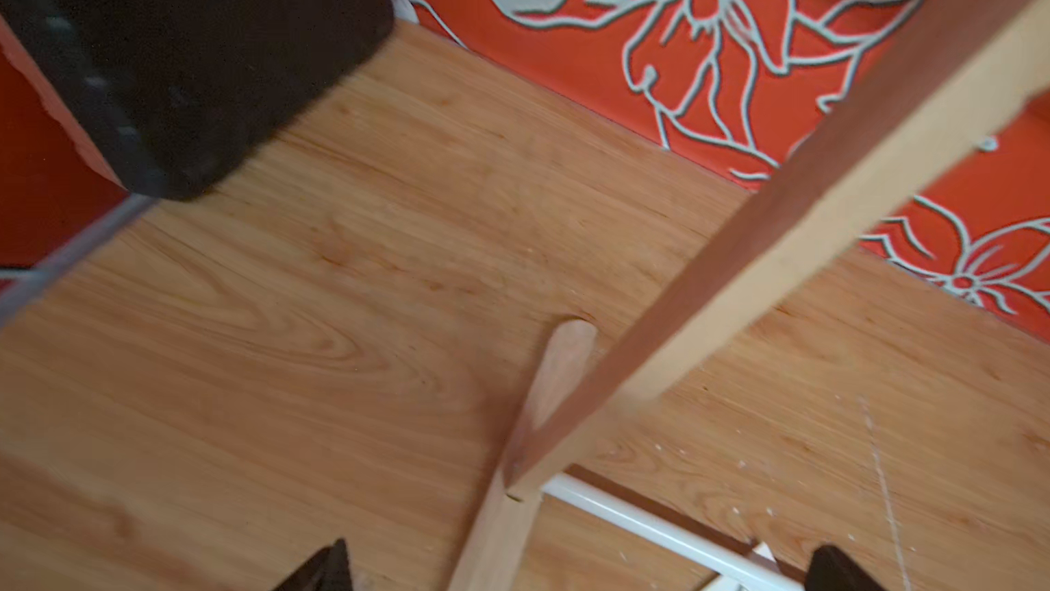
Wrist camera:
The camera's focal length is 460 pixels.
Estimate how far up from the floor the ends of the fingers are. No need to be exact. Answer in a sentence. To bring its tips level with the floor, the hand must descend 7in.
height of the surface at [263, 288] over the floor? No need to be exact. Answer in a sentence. Measured up from the floor, the surface at [263, 288] is at 0in.
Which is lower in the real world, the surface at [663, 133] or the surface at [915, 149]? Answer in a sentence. Of the surface at [663, 133] and the surface at [915, 149], the surface at [663, 133] is lower.
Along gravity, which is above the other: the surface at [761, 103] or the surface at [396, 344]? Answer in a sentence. Of the surface at [761, 103] and the surface at [396, 344], the surface at [761, 103] is higher.
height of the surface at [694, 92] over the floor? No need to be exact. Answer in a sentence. The surface at [694, 92] is 3in above the floor.
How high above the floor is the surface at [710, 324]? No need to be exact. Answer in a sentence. The surface at [710, 324] is 7in above the floor.
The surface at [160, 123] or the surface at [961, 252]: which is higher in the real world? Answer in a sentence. The one that's higher is the surface at [160, 123].
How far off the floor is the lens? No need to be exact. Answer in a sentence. The camera is 11in above the floor.
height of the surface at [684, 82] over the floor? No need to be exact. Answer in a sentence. The surface at [684, 82] is 3in above the floor.
